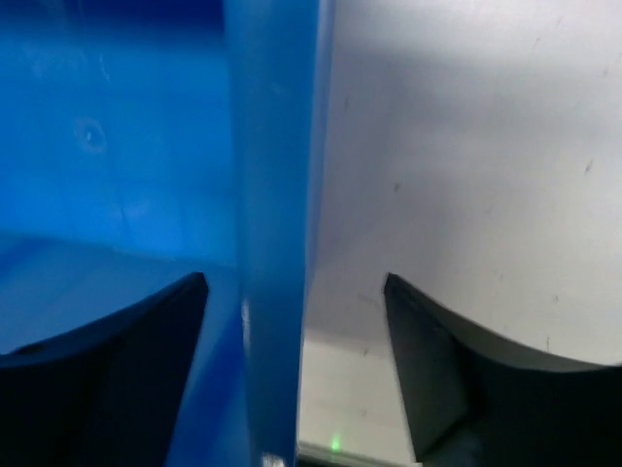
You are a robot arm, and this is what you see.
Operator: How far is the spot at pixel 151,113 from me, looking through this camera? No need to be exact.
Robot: about 17cm
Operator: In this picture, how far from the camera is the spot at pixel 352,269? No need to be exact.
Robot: about 19cm
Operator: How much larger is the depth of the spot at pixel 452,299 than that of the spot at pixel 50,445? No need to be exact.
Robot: about 13cm
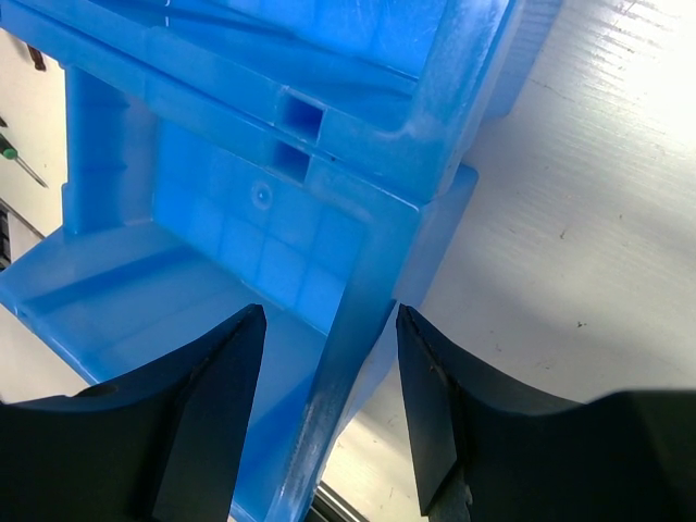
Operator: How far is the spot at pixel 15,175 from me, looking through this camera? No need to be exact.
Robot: about 41cm
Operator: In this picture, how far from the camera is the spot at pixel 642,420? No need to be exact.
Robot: about 3cm
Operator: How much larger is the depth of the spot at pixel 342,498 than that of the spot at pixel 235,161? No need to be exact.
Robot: about 5cm
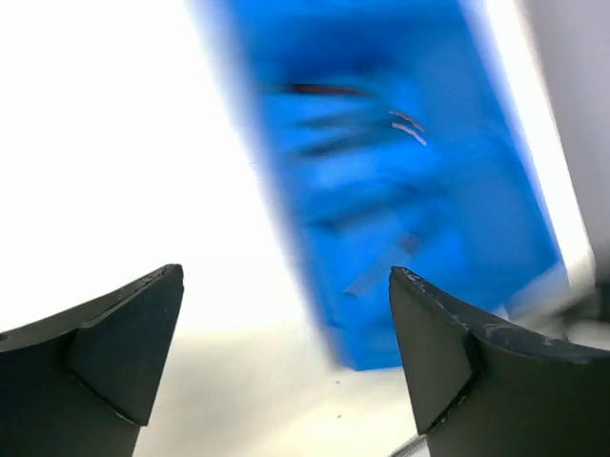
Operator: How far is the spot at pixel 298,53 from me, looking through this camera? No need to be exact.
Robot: about 35cm
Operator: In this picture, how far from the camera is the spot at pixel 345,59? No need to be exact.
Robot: about 39cm
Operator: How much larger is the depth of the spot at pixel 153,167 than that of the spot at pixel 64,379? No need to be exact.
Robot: about 26cm
